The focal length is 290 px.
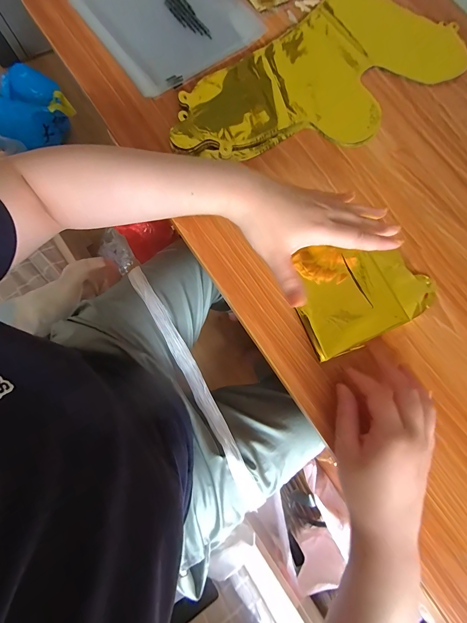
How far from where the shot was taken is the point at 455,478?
32.9 cm

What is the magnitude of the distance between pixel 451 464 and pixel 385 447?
147 mm

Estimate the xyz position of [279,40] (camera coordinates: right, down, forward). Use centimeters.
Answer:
(6.3, -38.1, 37.6)

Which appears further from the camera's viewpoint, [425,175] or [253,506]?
[253,506]

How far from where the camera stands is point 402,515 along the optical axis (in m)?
0.241

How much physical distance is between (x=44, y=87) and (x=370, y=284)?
53.23 inches

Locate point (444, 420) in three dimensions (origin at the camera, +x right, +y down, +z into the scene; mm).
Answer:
(234, 120, 330)

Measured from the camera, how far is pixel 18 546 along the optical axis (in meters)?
0.171

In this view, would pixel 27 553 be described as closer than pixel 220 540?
Yes

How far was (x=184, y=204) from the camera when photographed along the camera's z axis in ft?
0.890

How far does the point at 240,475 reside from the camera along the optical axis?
491mm

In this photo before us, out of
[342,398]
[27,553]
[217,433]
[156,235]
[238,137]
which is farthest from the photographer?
[156,235]

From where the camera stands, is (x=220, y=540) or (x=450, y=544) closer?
(x=450, y=544)

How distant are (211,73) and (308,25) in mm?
166

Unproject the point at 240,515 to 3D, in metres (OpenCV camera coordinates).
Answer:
(0.011, 0.345, 0.511)

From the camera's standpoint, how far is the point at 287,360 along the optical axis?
324 millimetres

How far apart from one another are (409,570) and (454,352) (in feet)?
0.700

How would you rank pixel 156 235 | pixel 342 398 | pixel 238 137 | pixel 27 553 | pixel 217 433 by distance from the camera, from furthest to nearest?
pixel 156 235
pixel 217 433
pixel 238 137
pixel 342 398
pixel 27 553

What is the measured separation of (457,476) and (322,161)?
399 millimetres

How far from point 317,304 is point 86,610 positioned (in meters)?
0.300

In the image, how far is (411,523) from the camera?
24.4cm

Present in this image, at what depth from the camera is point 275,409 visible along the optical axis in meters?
0.535

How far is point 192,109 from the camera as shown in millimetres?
350
